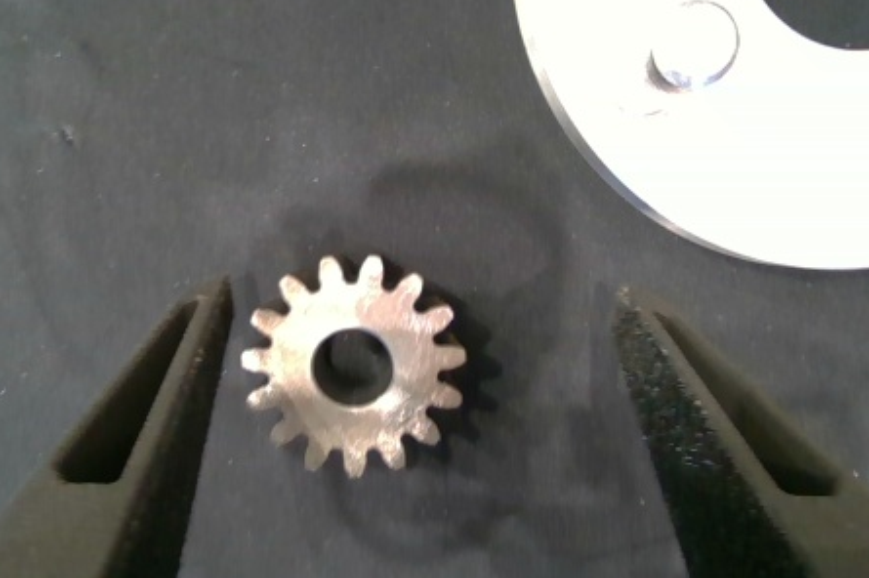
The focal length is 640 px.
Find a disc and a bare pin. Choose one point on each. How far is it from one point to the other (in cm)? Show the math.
Disc: at (801, 184), depth ≈ 12.9 cm
Bare pin: at (690, 51), depth ≈ 11.0 cm
Offset in the image plane ≈ 3.8 cm
Depth offset = 12.9 - 11.0 = 1.9 cm
Total distance = √(offset in the image plane² + depth offset²) = √(3.8² + 1.9²) = 4.2 cm
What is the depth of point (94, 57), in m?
0.133
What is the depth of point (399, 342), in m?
0.116
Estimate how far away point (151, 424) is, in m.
0.083
